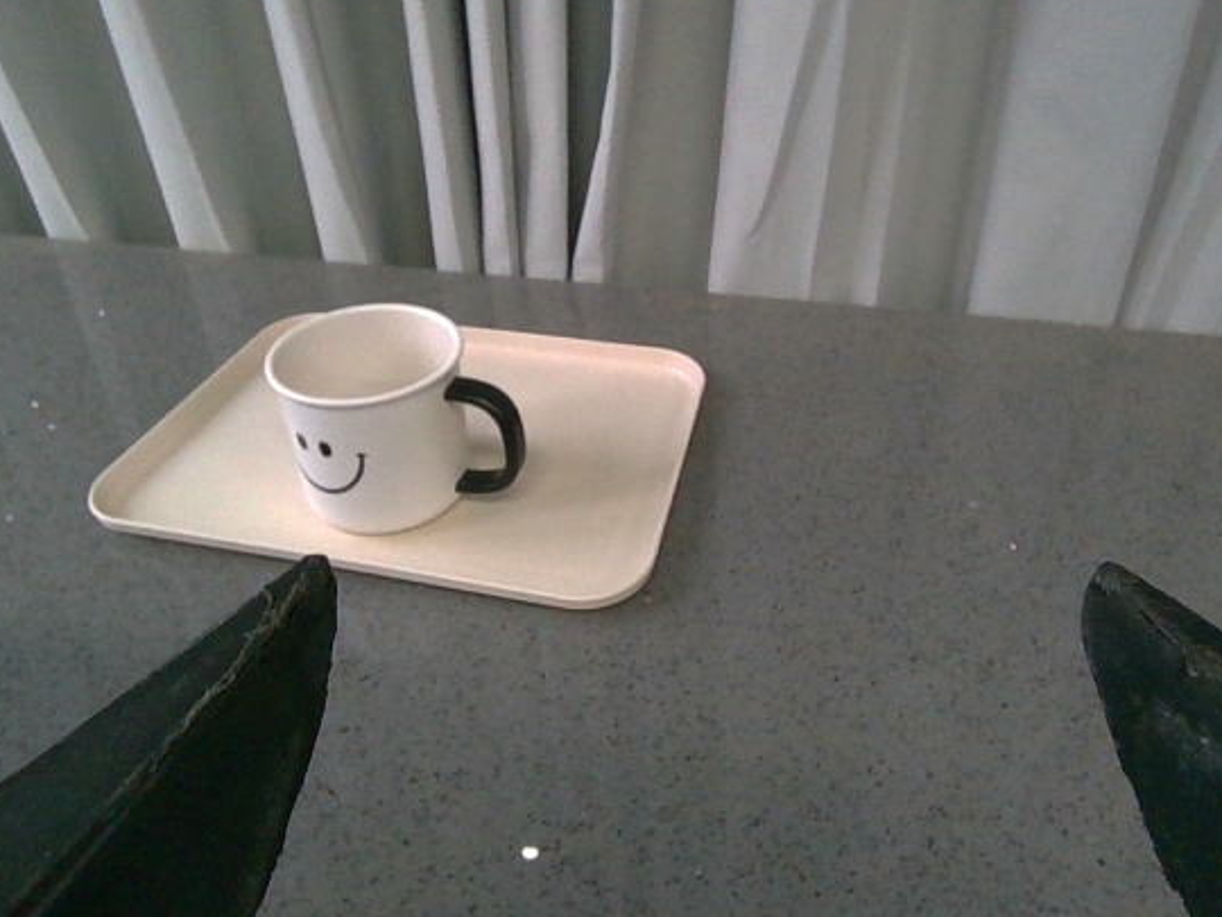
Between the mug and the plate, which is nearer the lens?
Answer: The mug.
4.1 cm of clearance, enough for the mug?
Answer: No.
